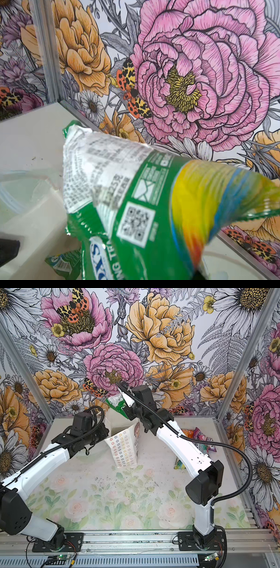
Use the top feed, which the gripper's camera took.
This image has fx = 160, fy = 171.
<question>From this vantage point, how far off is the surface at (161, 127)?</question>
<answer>45.8 centimeters from the camera.</answer>
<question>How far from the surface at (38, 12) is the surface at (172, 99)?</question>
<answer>The distance is about 48.2 centimeters.</answer>
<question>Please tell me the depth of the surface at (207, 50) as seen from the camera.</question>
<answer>Around 30.2 centimeters.</answer>
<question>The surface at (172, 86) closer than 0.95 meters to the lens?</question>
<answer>Yes.</answer>
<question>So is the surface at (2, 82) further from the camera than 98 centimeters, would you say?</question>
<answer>No.</answer>
